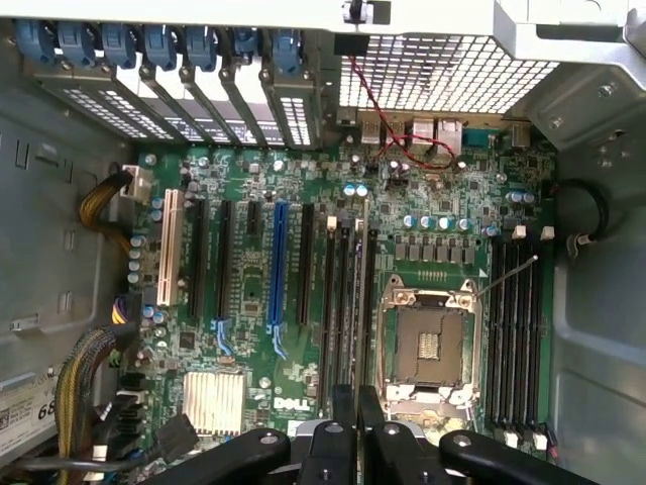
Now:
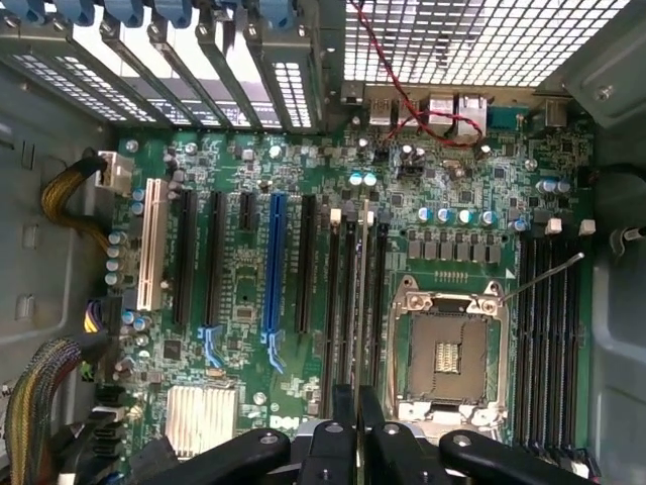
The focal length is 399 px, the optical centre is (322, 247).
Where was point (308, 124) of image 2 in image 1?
[308, 142]
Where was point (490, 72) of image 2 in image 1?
[463, 102]
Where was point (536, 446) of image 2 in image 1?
[504, 421]
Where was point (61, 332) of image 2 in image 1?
[94, 324]
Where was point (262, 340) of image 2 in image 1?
[268, 330]
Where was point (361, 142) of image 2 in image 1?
[354, 158]
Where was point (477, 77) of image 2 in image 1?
[453, 105]
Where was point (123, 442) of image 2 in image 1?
[143, 422]
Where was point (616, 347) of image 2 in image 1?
[571, 335]
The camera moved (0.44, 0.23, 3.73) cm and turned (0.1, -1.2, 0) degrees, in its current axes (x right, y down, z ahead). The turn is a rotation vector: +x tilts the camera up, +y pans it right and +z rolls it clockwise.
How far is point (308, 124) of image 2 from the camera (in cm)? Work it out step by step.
Same point in image 1: (308, 142)
Lens distortion: small
With the camera's turn undone = (308, 142) rotated by (-0.1, 1.2, 0) degrees = (316, 143)
Shift in y = 143 - 124 = 19 px
Pixels from centre = 143 - 247 = -104 px
Depth = (focal length * move down - pixels from centre * move ahead) / shift = (399 * 0.23 - (-104) * 3.73) / 19 = (91.77 - (-387.92)) / 19 = 479.69 / 19 = 25.2 cm
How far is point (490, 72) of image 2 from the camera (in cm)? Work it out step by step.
Same point in image 1: (463, 102)
Lens distortion: small
With the camera's turn undone = (463, 102) rotated by (-0.1, 1.2, 0) degrees = (472, 102)
Shift in y = 102 - 72 = 30 px
Pixels from centre = 102 - 247 = -145 px
Depth = (focal length * move down - pixels from centre * move ahead) / shift = (399 * 0.23 - (-145) * 3.73) / 30 = (91.77 - (-540.85)) / 30 = 632.62 / 30 = 21.1 cm
